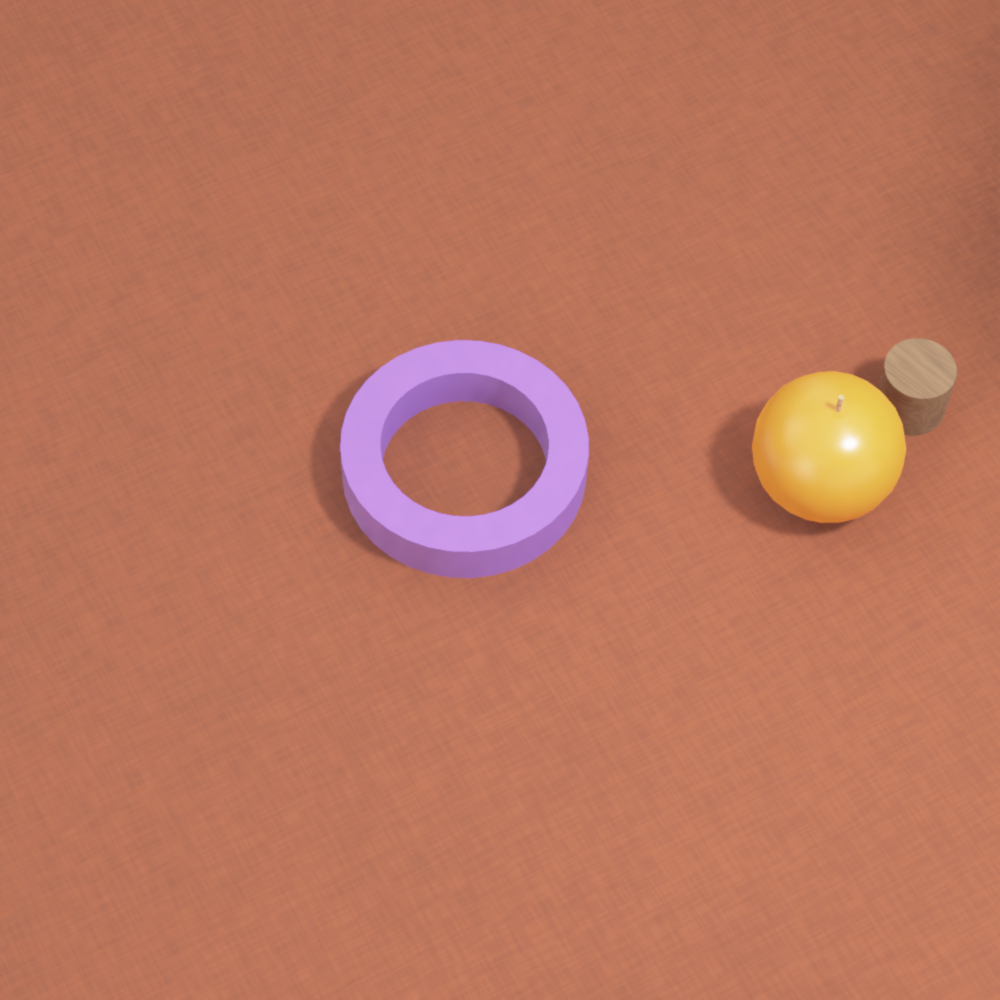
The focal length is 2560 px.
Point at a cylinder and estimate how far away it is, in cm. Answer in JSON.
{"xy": [918, 383], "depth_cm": 116.3}
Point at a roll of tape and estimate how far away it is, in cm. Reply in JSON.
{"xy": [464, 535], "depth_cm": 112.8}
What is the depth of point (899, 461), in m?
1.130
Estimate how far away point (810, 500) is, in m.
1.124
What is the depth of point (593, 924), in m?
1.063
